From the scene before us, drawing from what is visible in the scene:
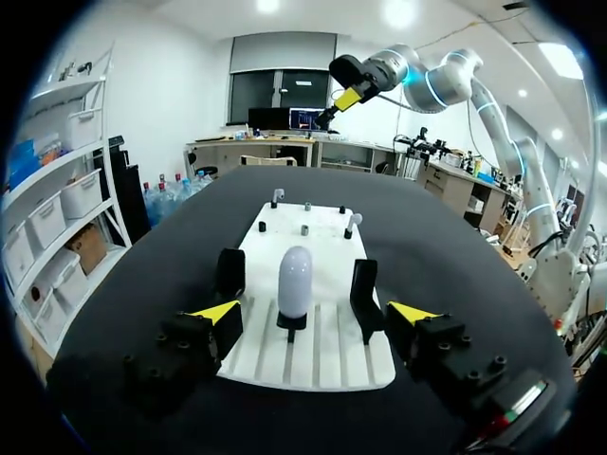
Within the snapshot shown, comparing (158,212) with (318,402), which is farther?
(158,212)

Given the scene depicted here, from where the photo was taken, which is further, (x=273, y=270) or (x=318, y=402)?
(x=273, y=270)

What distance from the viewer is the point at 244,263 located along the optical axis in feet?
0.559

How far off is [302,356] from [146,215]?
6.230ft

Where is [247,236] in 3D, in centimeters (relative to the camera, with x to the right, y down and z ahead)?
(-8.9, 0.7, 26.2)

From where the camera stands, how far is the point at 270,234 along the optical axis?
0.893 feet

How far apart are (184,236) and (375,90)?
0.398 metres

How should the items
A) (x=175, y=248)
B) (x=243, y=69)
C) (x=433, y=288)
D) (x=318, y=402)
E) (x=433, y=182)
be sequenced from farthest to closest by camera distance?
(x=243, y=69)
(x=433, y=182)
(x=175, y=248)
(x=433, y=288)
(x=318, y=402)

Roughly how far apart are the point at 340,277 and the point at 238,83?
3319mm

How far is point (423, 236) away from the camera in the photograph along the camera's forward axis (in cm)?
31.3

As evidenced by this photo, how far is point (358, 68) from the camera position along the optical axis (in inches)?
10.68

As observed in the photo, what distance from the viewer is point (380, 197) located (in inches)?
18.16

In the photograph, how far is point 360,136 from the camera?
2530mm

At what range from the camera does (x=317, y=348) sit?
133 mm

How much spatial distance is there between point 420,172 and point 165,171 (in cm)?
291.8

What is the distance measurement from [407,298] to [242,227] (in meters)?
0.245

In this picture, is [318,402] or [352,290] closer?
[318,402]

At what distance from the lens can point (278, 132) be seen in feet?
7.771

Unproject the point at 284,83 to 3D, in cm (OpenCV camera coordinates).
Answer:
(-41.6, -214.8, 230.5)

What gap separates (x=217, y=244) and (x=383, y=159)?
8.673ft

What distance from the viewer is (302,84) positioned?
7.567 feet

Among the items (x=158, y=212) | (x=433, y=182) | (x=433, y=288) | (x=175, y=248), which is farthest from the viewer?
(x=433, y=182)

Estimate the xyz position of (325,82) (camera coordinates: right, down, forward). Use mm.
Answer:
(187, -2119, 2270)
